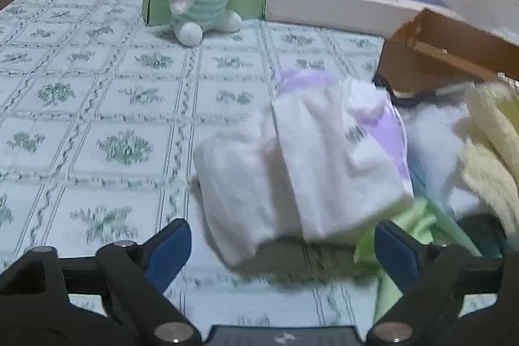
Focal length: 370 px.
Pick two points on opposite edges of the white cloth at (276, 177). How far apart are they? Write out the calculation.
Actual span ≈ 11.4 cm
Edges: (202, 194), (387, 153)
Span in the image = √((387 − 202)² + (194 − 153)²) = 189 px
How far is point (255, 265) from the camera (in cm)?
22.5
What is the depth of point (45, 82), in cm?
35.8
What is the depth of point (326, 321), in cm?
19.9
